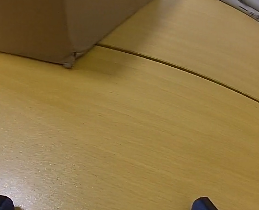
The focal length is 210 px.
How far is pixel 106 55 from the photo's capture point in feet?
0.72

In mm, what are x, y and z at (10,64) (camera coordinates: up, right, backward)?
(48, -125, -200)

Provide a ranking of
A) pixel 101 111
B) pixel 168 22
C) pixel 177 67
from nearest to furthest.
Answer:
pixel 101 111 → pixel 177 67 → pixel 168 22

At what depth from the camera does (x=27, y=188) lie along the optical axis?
0.356 ft

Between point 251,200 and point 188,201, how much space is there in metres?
0.05

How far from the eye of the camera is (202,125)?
16.2 centimetres

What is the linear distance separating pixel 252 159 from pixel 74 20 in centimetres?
18.8

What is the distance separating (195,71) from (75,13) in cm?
13.2

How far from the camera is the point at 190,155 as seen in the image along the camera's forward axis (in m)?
0.14

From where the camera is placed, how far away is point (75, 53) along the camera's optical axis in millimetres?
194

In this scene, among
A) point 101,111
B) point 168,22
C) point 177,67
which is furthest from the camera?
point 168,22

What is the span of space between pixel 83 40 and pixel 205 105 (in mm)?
130

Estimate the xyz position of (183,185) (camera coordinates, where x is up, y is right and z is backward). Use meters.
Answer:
(-0.049, 0.035, -0.123)

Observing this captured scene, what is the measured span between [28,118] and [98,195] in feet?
0.27

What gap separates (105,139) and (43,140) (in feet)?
0.14

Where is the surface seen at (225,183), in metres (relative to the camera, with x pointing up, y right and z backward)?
(-0.050, 0.067, -0.127)

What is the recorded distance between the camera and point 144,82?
19.2 cm

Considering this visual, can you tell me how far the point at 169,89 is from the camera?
18.9cm

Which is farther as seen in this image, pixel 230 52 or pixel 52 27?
pixel 230 52

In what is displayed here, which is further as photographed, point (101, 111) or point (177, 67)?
point (177, 67)

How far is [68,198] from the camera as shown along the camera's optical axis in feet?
0.36

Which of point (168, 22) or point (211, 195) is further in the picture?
point (168, 22)

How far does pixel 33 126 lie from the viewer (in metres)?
0.14
